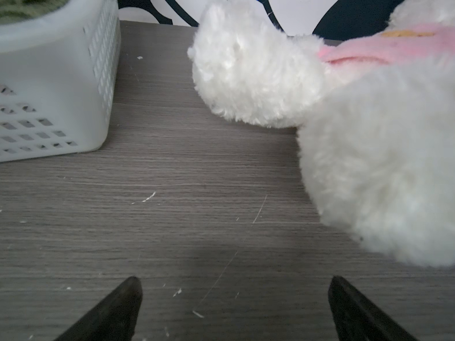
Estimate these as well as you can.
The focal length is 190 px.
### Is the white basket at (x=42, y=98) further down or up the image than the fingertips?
up

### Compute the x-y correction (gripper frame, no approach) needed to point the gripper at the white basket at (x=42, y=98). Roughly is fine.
5 in to the left, 3 in up

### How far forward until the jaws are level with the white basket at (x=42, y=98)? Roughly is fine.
3 in

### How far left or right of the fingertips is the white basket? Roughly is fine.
5 in to the left

